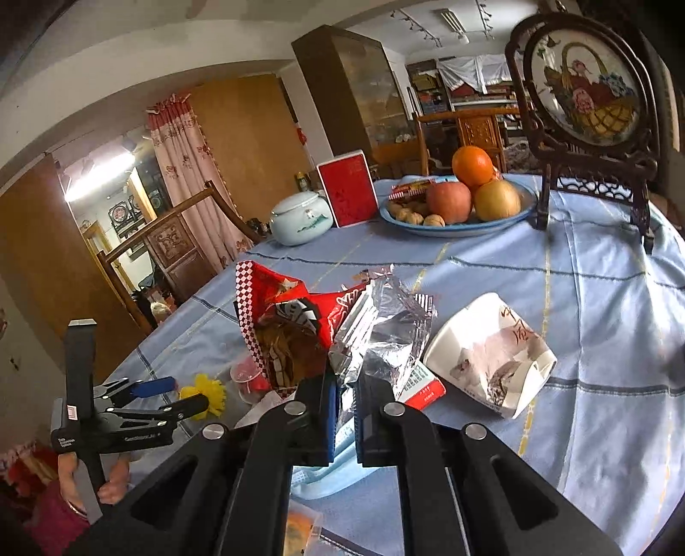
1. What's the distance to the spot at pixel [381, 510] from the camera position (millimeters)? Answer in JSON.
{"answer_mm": 128}
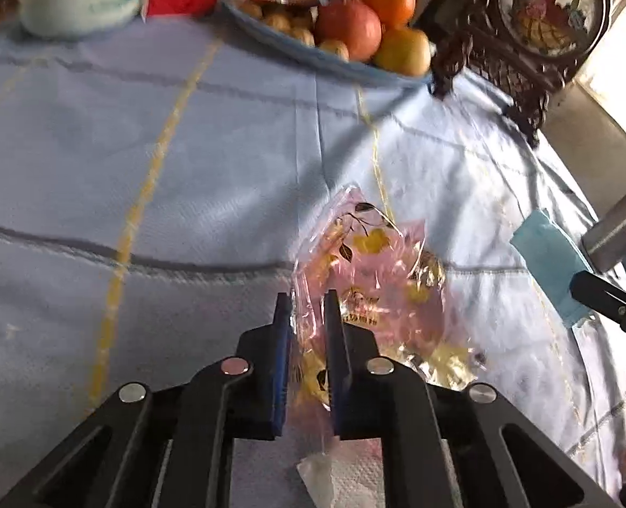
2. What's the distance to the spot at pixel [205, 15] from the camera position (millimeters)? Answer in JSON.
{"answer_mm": 298}
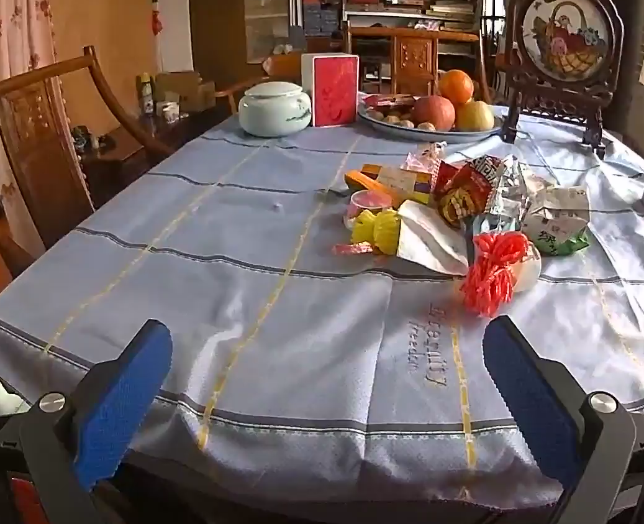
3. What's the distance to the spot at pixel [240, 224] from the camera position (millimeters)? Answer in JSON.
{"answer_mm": 430}
